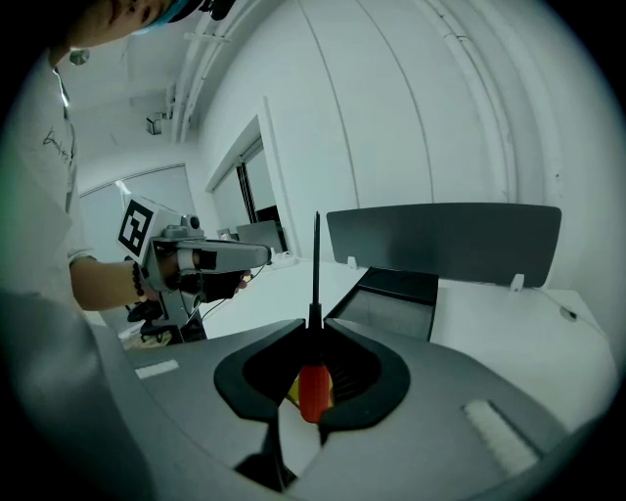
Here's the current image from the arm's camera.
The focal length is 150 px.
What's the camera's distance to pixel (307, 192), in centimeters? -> 77.9 cm
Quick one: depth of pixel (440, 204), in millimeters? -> 324 mm
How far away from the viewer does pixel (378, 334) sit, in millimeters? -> 77 mm
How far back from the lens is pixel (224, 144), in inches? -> 48.2 in
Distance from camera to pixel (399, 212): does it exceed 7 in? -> yes
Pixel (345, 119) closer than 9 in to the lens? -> no
